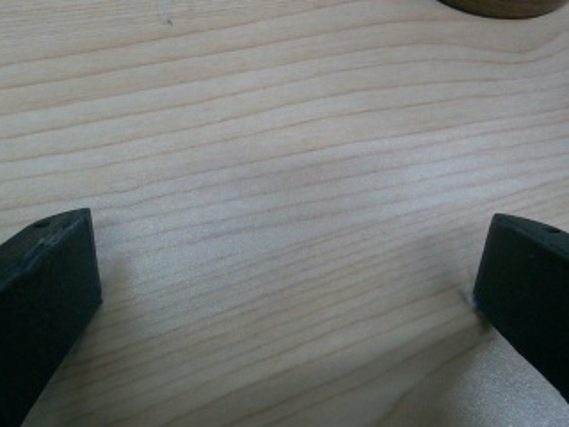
(1) Depth estimate for the surface at (x=425, y=346), please. I need it in inches.
Solution: 3.8
(2) Depth estimate for the surface at (x=500, y=260), please. I need it in inches.
Solution: 3.3
(3) Depth estimate for the surface at (x=486, y=365), please. I need it in inches.
Solution: 3.8
(4) Depth estimate for the surface at (x=287, y=214), please. I need it in inches.
Solution: 4.2
